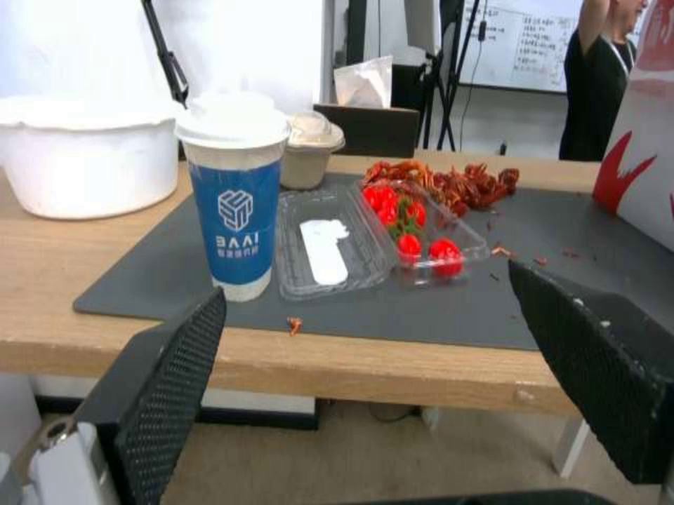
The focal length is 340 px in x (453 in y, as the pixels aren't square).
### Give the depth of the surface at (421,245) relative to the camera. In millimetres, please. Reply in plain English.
I'd say 395 mm.

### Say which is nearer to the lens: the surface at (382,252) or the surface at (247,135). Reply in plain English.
The nearer one is the surface at (247,135).

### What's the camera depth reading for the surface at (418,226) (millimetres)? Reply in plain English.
Maybe 423 mm.

